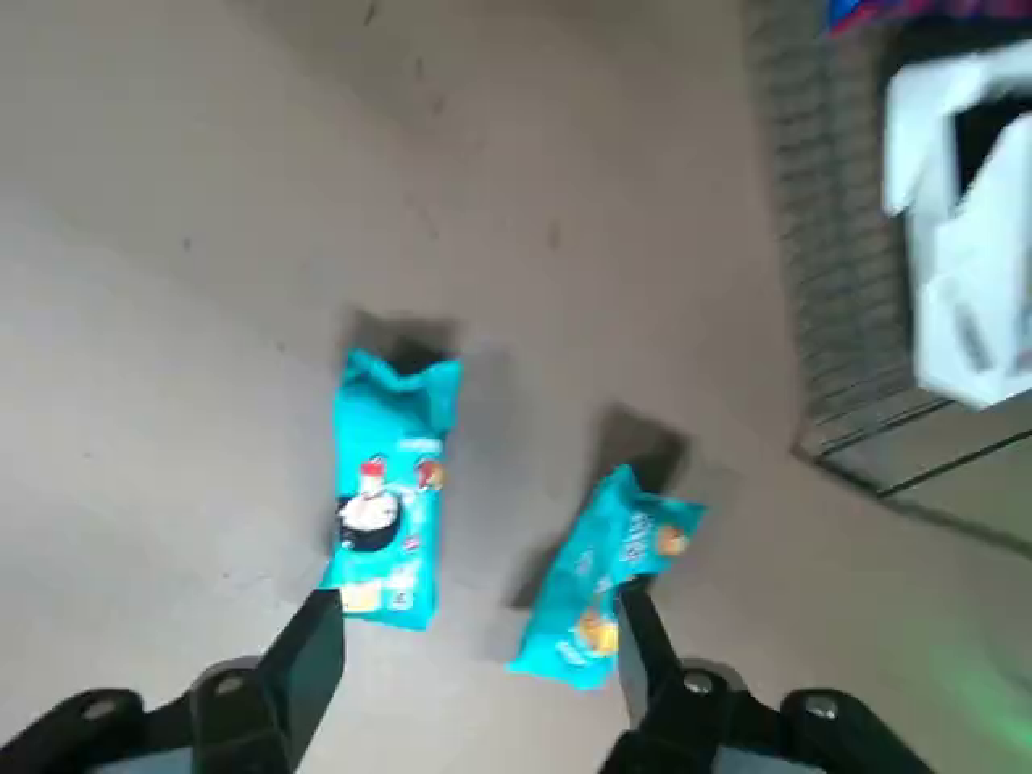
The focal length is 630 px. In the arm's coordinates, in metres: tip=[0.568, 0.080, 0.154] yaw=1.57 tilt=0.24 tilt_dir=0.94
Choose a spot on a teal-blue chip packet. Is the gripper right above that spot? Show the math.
Teal-blue chip packet: at (392, 418)
Where the gripper would land: (445, 449)
Error right in the image ≈ -0.021 m
Error up in the image ≈ 0.015 m
Image right, in the arm's axes = (cos(yaw), sin(yaw)) = (cos(1.57), sin(1.57)) = (0.001, 1.000)
Image up, in the arm's axes = (-sin(yaw), cos(yaw)) = (-1.000, 0.001)
Move = error right * image right + error up * image up = -0.021 * (0.001, 1.000) + 0.015 * (-1.000, 0.001) = (-0.015, -0.021) m
Target = tip + move = (0.568, 0.080) + (-0.015, -0.021) = (0.553, 0.059) m
Length of the move = sqrt((-0.015)^2 + (-0.021)^2) = 0.026 m
Lined up (within 0.02 m)? 0.026 >= 0.02, so no
